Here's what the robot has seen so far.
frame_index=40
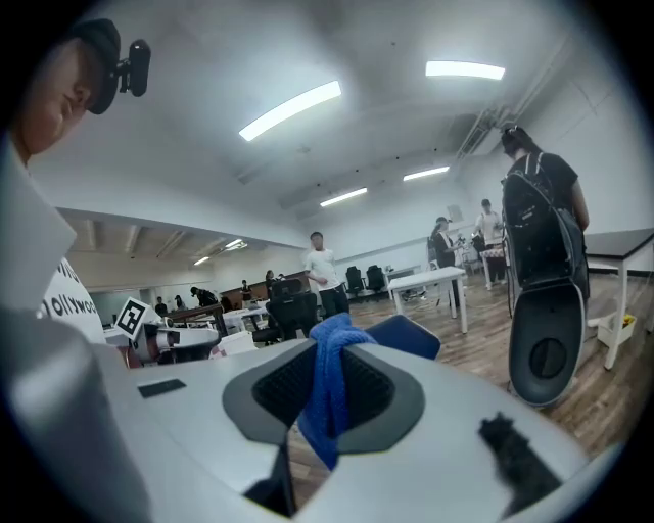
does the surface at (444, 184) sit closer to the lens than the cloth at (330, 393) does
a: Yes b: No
b
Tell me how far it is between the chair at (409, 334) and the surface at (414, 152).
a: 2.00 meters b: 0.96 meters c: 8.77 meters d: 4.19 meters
d
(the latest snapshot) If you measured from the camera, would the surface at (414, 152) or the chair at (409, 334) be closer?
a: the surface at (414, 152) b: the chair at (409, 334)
b
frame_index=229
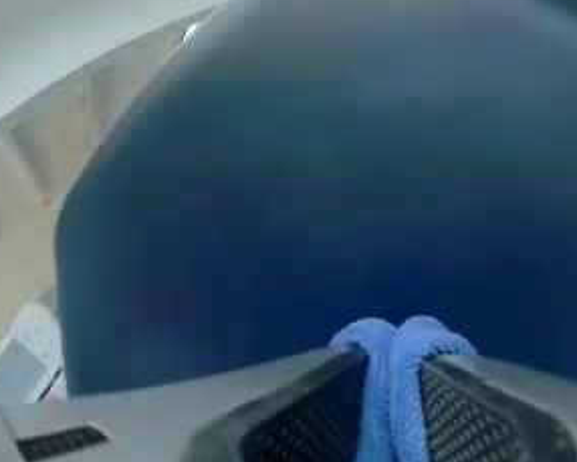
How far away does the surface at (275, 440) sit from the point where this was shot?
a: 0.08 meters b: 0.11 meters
a
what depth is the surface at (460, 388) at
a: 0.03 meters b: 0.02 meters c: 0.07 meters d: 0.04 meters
c
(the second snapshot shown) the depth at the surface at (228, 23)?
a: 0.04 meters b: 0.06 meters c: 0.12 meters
c
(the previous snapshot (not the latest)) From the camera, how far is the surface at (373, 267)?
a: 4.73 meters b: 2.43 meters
a
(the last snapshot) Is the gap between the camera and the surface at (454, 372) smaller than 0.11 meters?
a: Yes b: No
a
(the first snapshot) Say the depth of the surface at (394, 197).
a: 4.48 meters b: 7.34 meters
a
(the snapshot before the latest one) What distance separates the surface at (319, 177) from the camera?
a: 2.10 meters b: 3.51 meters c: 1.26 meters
b
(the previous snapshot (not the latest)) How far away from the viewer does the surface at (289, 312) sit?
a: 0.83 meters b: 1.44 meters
b
